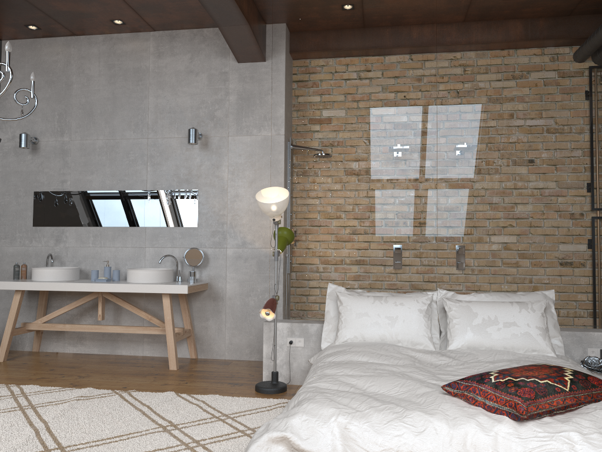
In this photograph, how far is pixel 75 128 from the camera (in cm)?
555

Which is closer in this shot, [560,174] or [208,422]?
[208,422]

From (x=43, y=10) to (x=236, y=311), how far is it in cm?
345

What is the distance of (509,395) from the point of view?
2196mm

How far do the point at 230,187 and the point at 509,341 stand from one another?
2963 millimetres

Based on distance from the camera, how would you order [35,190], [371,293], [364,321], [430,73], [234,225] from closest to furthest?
1. [364,321]
2. [371,293]
3. [430,73]
4. [234,225]
5. [35,190]

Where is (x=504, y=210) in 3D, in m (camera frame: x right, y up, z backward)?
(1.65, 0.12, -4.22)

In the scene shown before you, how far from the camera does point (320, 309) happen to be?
4.42 m

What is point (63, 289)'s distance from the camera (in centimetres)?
486

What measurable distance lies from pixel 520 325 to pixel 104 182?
165 inches

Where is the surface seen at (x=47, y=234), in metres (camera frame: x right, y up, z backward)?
(-2.69, -0.09, -5.54)

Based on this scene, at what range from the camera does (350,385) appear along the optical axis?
271cm

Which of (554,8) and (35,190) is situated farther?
(35,190)

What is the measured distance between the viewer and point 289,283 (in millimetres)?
4467

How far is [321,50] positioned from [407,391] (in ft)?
10.0

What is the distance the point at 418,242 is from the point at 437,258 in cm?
20

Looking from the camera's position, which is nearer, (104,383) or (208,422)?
(208,422)

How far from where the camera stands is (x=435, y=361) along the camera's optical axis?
3319 millimetres

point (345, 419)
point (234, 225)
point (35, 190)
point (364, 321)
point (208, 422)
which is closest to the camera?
point (345, 419)

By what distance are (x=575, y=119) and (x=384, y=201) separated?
1.64 metres

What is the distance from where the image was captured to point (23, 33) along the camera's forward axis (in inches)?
218

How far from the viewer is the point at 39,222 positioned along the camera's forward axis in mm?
5553

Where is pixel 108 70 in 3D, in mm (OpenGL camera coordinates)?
(-2038, 1646, -5519)
